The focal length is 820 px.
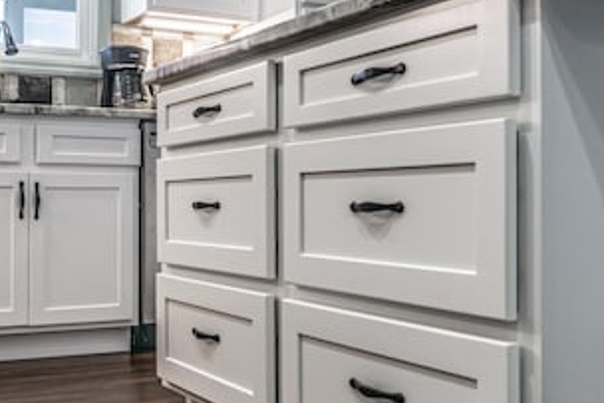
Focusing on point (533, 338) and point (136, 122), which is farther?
point (136, 122)

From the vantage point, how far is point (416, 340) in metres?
1.24

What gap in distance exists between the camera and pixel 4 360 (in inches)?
117

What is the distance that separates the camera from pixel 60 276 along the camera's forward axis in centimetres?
304

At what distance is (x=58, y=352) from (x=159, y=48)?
1630mm

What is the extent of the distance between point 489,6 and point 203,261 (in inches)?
37.8

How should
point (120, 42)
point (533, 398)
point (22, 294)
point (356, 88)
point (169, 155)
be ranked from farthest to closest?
1. point (120, 42)
2. point (22, 294)
3. point (169, 155)
4. point (356, 88)
5. point (533, 398)

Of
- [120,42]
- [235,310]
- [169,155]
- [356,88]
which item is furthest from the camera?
[120,42]

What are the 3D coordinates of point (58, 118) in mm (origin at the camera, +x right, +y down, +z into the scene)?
(-933, -321, 3063)

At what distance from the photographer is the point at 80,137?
10.2 ft

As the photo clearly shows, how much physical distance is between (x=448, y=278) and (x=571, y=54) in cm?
34

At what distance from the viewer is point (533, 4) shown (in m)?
1.09

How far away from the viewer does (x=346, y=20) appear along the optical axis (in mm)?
1406

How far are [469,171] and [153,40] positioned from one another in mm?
3052

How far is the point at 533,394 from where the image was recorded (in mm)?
1074

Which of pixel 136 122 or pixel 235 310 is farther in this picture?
pixel 136 122

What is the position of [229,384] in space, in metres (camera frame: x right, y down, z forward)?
(-0.16, 0.39, 1.75)

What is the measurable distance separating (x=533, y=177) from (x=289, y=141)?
0.60 meters

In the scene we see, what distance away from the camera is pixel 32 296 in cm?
298

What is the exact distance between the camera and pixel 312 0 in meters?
3.86

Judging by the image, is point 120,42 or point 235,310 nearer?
point 235,310

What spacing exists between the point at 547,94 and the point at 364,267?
42cm

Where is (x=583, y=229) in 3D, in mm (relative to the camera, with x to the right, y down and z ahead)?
(363, 37, 1109)
